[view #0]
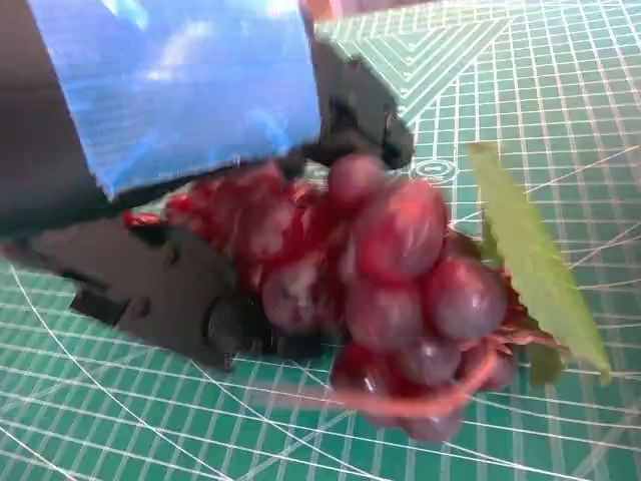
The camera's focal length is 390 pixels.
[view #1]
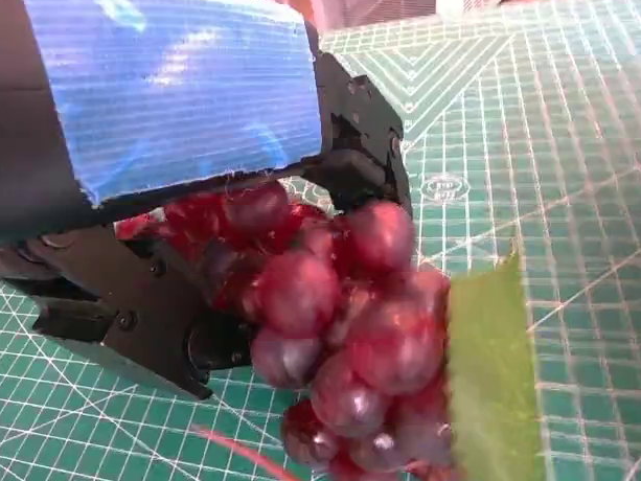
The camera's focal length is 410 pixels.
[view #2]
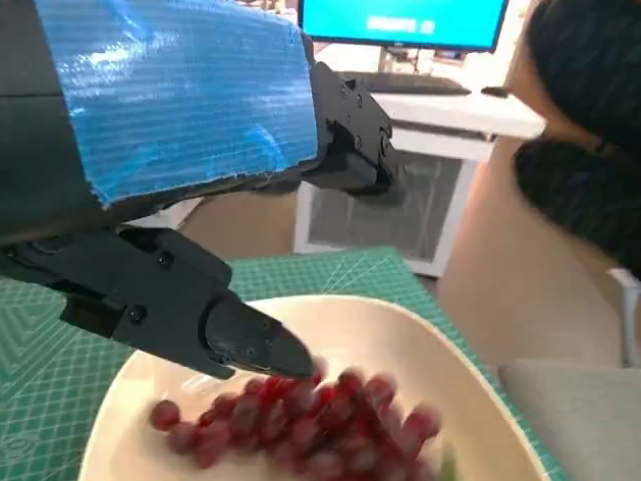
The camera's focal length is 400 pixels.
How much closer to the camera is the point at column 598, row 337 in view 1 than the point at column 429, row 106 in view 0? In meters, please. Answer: 0.084 m
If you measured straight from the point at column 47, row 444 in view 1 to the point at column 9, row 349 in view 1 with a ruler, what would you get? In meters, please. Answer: 0.059 m
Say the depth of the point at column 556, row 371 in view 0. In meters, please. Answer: 0.104 m
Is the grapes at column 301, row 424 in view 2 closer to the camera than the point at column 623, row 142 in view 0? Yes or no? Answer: no
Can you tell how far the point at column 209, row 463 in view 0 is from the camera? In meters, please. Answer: 0.121 m
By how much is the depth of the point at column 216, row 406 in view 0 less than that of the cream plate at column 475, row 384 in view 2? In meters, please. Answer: 0.127 m
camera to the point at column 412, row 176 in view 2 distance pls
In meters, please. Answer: 1.493 m
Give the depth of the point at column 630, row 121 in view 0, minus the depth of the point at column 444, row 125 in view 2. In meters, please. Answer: -0.962 m
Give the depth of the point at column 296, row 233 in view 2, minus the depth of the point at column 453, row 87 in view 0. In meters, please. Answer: 1.460 m
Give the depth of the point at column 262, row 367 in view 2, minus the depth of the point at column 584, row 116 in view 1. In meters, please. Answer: -0.075 m
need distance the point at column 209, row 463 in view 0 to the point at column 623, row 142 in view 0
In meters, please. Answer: 0.200 m
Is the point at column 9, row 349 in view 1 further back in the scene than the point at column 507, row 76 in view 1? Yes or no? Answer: no
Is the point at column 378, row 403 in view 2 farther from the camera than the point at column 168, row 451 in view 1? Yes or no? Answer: yes
